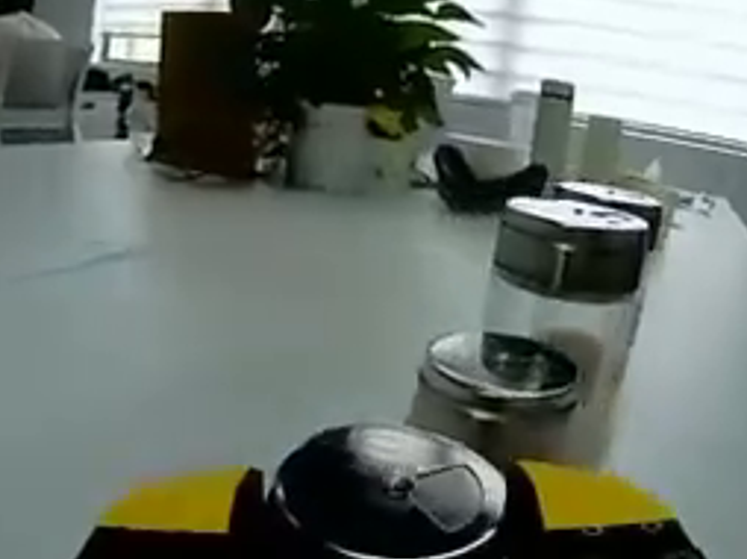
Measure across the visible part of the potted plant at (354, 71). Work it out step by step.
Actual span ≈ 33.5 cm
Opposite edges: (253, 82), (475, 59)
Span in the image = √((475 - 253)² + (82 - 59)²) = 223 px
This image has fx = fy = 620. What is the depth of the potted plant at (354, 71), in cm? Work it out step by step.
Depth = focal length × actual span / span in the image = 620 × 33.5 / 223 = 93.1 cm
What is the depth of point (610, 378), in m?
0.20
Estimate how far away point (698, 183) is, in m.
2.08
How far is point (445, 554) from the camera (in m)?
0.09
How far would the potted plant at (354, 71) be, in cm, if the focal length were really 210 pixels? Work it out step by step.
Depth = focal length × actual span / span in the image = 210 × 33.5 / 223 = 31.5 cm
